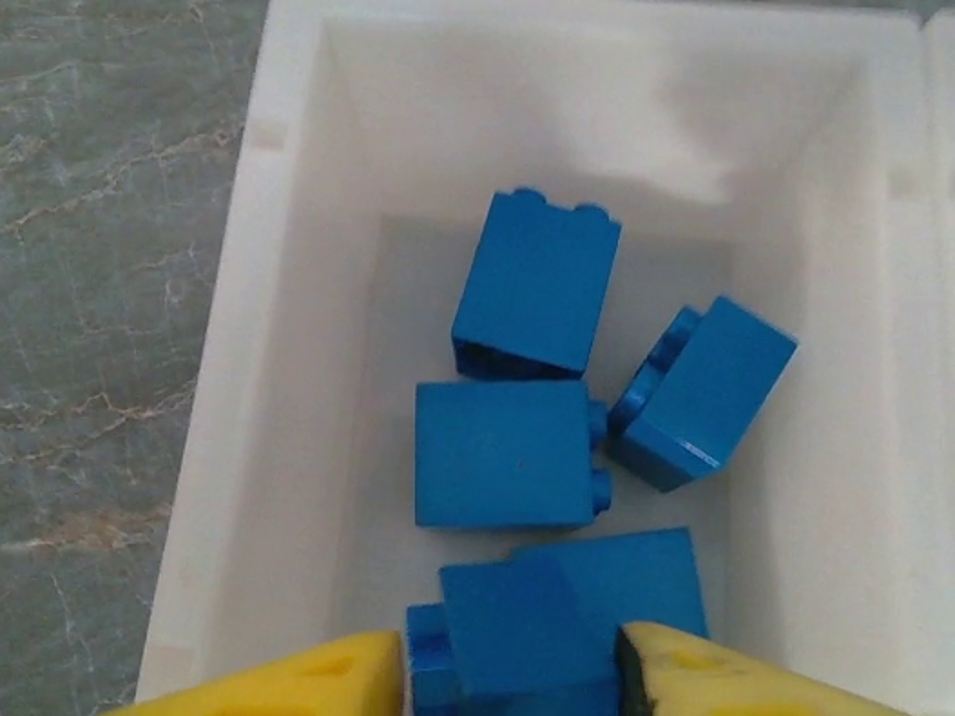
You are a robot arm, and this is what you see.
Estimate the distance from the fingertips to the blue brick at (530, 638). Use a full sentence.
The gap between the jaw tips and the blue brick at (530, 638) is about 0.005m.

